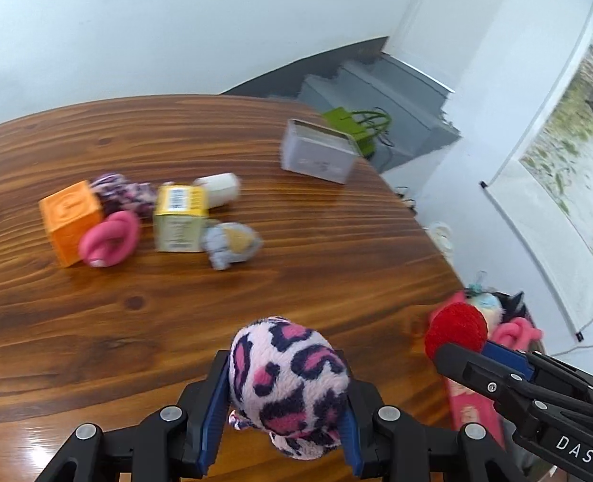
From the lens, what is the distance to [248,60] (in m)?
1.56

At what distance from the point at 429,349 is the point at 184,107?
1.933 ft

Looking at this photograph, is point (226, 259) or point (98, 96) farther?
point (98, 96)

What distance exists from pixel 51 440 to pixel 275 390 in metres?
0.21

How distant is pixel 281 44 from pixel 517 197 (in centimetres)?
153.4

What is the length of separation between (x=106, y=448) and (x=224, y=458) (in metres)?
0.15

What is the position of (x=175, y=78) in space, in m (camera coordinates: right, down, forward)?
(-0.708, -1.018, 1.478)

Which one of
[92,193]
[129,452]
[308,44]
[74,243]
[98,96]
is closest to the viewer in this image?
[129,452]

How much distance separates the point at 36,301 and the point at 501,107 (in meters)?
1.58

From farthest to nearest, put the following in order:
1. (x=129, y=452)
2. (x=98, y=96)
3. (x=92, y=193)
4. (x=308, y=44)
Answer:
(x=308, y=44) > (x=98, y=96) > (x=92, y=193) > (x=129, y=452)

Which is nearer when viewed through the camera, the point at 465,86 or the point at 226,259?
the point at 226,259

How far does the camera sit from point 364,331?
287 millimetres

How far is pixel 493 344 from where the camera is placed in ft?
0.50

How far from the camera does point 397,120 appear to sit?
4.451ft

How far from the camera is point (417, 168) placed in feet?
4.46

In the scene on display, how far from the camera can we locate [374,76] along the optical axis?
1.66 metres

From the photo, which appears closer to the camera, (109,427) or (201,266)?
(109,427)

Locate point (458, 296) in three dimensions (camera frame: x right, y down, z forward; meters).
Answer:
(0.184, 0.057, 0.290)

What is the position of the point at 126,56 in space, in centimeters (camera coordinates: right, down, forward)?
(-94.0, -111.7, 123.8)

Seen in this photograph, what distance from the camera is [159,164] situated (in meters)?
0.37

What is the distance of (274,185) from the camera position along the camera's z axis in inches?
16.19

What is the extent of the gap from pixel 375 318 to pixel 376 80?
1685 millimetres

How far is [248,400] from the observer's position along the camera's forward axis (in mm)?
82
